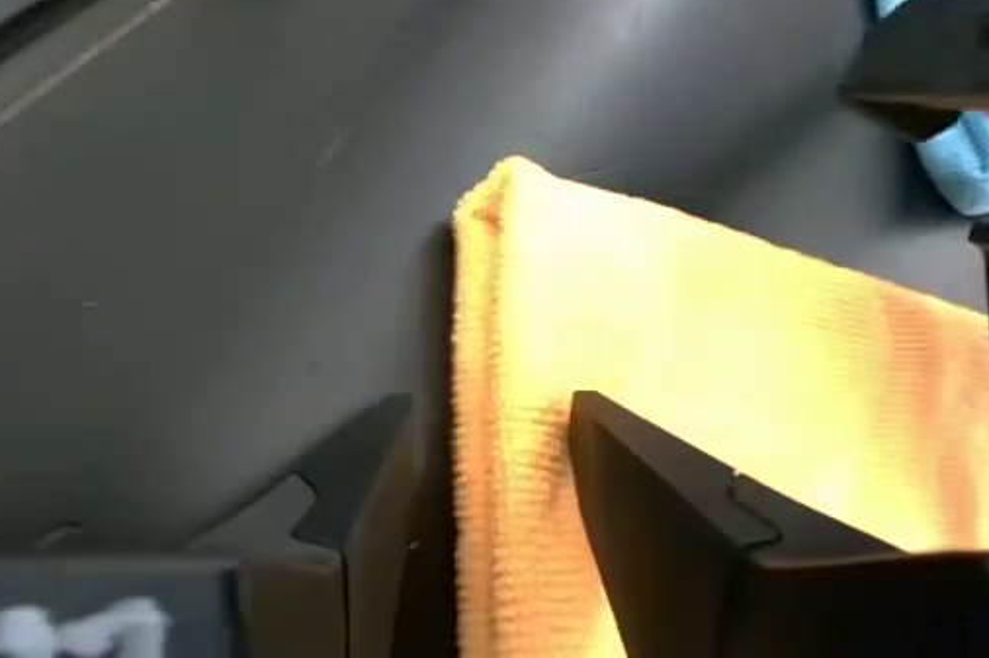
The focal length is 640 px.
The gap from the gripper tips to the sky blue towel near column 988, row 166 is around 0.237 m.
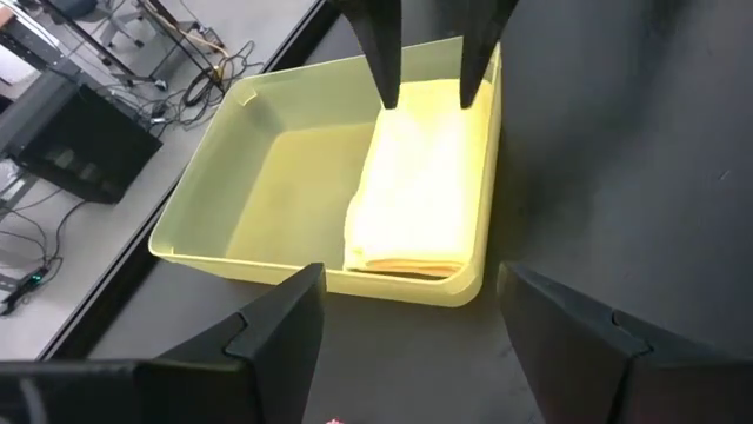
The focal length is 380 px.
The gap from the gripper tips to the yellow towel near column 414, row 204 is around 0.139 m.
